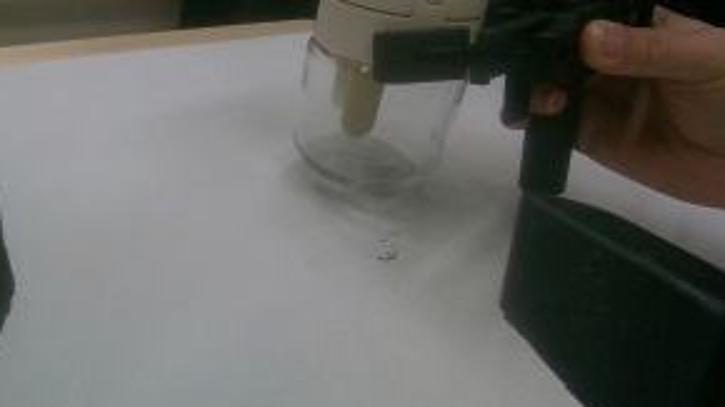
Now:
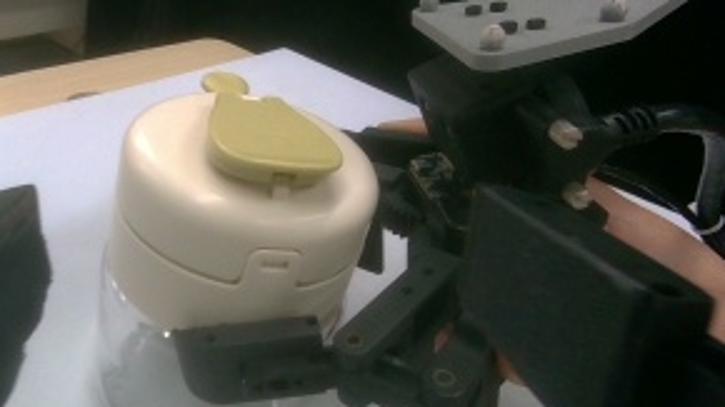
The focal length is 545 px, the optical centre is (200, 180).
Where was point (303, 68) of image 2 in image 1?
hidden
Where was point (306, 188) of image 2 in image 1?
out of view
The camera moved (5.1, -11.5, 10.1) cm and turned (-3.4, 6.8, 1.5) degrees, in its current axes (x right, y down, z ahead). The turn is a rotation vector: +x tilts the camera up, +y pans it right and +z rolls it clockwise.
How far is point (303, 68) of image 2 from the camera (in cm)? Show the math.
In image 1: hidden, so can't triangulate
Depth ≈ 56.2 cm
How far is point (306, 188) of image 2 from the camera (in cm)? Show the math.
In image 1: out of view, so can't triangulate
Depth ≈ 14.4 cm
